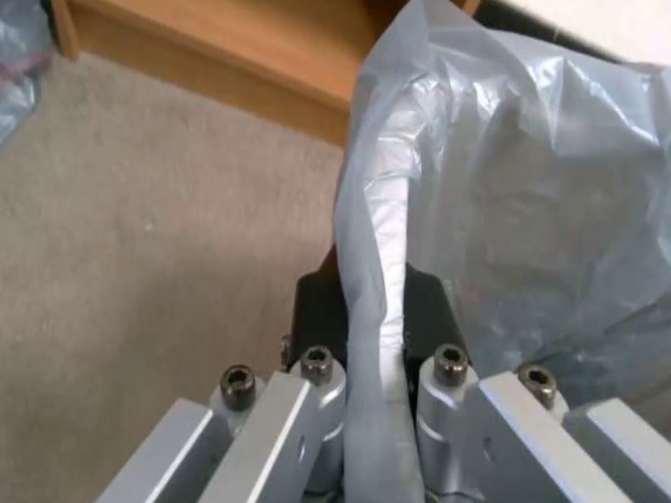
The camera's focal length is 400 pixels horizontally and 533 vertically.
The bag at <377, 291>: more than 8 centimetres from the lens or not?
Yes.
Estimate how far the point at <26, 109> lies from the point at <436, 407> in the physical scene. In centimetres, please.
46.9
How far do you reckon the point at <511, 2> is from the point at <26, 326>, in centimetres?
84.2
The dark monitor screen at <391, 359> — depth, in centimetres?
Not in frame.
